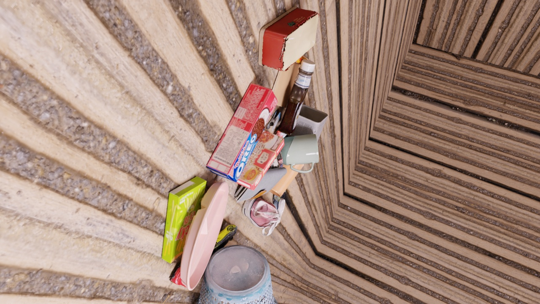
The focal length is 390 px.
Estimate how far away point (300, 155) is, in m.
1.069
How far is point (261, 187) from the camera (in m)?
0.988
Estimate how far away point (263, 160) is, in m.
0.899
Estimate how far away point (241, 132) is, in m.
0.788
